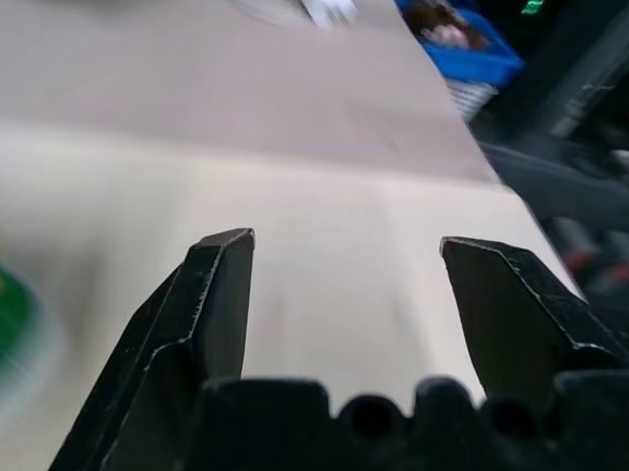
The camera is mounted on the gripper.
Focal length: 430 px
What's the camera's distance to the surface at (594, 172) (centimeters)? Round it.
99 cm.
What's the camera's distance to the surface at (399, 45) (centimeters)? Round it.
43 cm.
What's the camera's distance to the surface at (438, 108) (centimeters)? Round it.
37 cm.
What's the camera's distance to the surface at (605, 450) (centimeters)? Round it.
5 cm.
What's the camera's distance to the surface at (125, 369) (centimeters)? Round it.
6 cm.
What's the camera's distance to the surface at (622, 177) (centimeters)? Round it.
102 cm.
